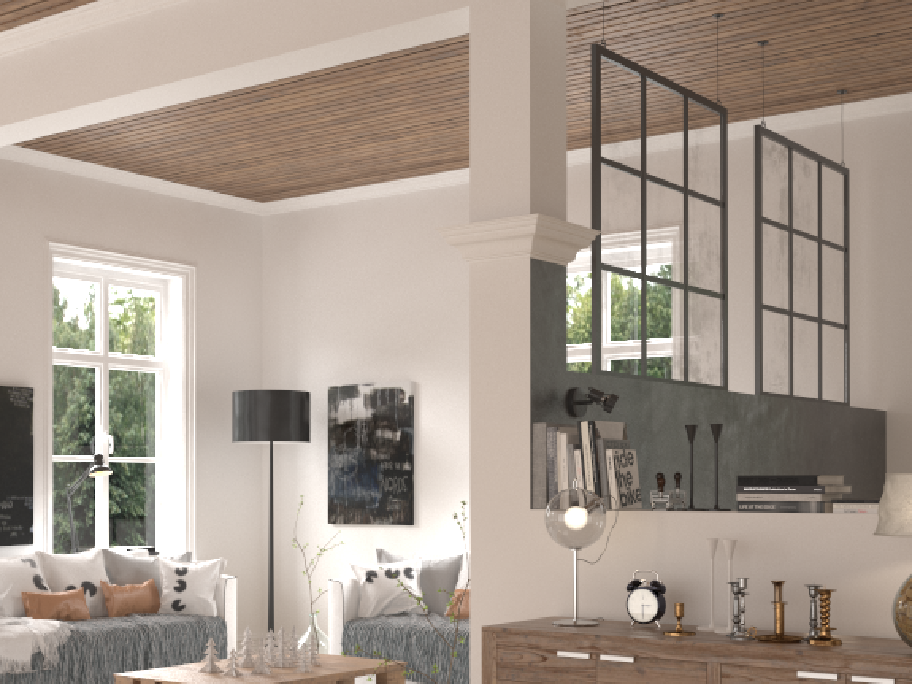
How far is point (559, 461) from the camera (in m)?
4.449
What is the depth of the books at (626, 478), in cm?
434.2
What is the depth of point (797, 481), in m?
4.009
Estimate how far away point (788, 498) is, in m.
4.006
